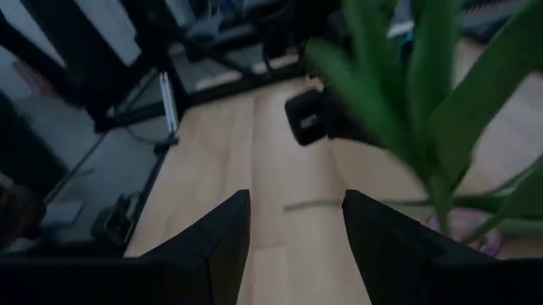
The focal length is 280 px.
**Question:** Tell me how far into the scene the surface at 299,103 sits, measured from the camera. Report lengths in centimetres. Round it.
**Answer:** It's roughly 29 cm from the lens.

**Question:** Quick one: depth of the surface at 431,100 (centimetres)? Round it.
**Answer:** It's 10 cm away.

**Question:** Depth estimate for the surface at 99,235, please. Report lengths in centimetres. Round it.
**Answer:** Around 38 cm.

